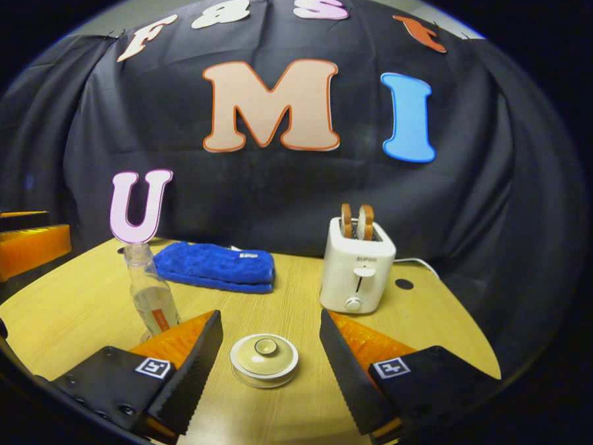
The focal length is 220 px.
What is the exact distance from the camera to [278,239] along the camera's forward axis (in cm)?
65.1

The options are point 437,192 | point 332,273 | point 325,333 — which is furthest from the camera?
point 437,192

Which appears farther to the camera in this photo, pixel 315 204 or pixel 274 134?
pixel 315 204

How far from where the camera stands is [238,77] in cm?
44.8

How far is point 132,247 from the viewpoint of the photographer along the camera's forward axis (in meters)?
0.206

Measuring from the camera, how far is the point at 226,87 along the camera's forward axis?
0.461m

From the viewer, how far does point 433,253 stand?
0.564 meters

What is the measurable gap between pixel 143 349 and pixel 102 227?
0.807m

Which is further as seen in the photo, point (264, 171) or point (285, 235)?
point (285, 235)

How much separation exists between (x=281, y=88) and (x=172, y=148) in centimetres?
38.4

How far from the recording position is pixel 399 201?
21.65 inches

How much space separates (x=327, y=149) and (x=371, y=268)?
0.371 metres

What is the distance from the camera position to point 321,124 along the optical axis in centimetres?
51.1

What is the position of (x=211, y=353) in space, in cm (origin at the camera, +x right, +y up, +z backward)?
(-5.0, -9.2, -9.8)

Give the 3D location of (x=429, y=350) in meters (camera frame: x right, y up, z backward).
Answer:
(0.068, -0.069, -0.069)

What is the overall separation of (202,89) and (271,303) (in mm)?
684

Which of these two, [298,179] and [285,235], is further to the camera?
[285,235]

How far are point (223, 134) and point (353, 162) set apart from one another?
14.67 inches

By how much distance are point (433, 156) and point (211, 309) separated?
0.710 m

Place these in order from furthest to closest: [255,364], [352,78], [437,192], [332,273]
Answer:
1. [437,192]
2. [352,78]
3. [332,273]
4. [255,364]

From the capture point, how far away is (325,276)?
0.407m

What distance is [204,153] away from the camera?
0.555 m

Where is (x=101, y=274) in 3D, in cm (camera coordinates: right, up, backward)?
(-53.9, -16.6, -38.3)
